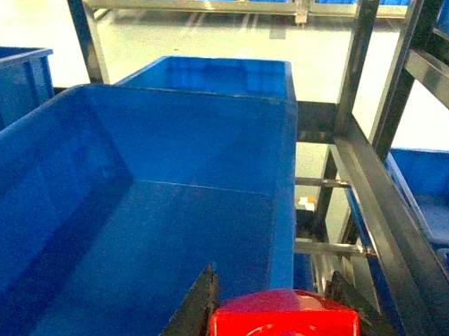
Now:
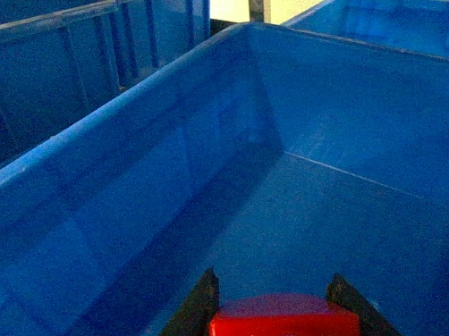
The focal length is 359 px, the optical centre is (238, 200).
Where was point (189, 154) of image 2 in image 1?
[50, 189]
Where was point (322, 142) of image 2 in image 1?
[161, 166]
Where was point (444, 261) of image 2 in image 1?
[258, 227]
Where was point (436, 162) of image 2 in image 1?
[240, 163]
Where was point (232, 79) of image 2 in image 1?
[77, 127]
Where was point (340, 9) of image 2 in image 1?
[163, 70]
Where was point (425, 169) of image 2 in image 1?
[235, 170]
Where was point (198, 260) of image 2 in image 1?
[73, 271]
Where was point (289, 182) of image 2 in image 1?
[142, 201]
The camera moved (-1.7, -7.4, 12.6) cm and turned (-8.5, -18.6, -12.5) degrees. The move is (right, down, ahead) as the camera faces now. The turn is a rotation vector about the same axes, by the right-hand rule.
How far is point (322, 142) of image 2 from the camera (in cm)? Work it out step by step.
Same point in image 1: (161, 166)
Lens distortion: small
Without the rotation = (161, 166) rotated by (8.5, 18.6, 12.5) degrees = (293, 108)
Shift in y = 108 − 142 = -34 px
Pixels from centre = 108 − 200 = -92 px
Depth = (focal length × move down − pixels from centre × move ahead) ÷ shift = (359 × (-7.4) − (-92) × 12.6) ÷ (-34) = (-2656.6 − (-1159.2)) ÷ (-34) = -1497.4 ÷ (-34) = 44.0 cm
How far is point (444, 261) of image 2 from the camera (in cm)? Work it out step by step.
Same point in image 1: (258, 227)
Lens distortion: small
Without the rotation = (258, 227) rotated by (8.5, 18.6, 12.5) degrees = (380, 191)
Shift in y = 191 − 261 = -70 px
Pixels from centre = 191 − 200 = -9 px
Depth = (focal length × move down − pixels from centre × move ahead) ÷ shift = (359 × (-7.4) − (-9) × 12.6) ÷ (-70) = (-2656.6 − (-113.4)) ÷ (-70) = -2543.2 ÷ (-70) = 36.3 cm
